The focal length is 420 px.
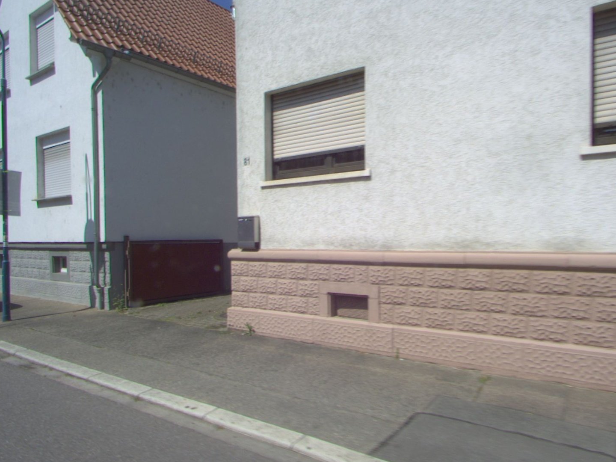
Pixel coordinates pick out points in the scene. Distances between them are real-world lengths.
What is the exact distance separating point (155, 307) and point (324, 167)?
5.30 m

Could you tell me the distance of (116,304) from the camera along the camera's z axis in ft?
29.8

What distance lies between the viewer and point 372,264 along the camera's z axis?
5.23 metres

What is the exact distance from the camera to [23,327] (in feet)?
25.5

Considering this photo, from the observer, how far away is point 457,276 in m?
4.55

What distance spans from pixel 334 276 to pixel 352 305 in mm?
450

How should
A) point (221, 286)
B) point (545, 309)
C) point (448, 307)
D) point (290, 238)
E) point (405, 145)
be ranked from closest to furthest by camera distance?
1. point (545, 309)
2. point (448, 307)
3. point (405, 145)
4. point (290, 238)
5. point (221, 286)

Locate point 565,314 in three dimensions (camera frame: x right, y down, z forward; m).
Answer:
(2.51, 0.78, 3.88)

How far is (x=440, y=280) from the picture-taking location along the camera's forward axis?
15.3ft

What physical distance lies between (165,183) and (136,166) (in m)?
0.75

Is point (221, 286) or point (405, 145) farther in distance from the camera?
point (221, 286)

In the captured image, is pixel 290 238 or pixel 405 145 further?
pixel 290 238

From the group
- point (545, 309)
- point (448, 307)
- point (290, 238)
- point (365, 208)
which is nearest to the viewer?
point (545, 309)

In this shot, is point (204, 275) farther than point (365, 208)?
Yes

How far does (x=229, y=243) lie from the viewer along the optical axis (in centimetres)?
1141

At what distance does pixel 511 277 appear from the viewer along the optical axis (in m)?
4.18

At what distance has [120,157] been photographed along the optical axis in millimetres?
9228

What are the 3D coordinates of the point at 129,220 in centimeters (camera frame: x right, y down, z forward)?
(-377, -22, 938)

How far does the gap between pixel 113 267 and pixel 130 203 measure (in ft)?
4.41

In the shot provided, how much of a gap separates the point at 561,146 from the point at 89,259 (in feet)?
30.5

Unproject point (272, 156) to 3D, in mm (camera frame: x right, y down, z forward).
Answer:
(-527, -1082, 6502)

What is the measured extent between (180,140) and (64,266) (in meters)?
4.12

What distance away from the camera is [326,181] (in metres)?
5.73
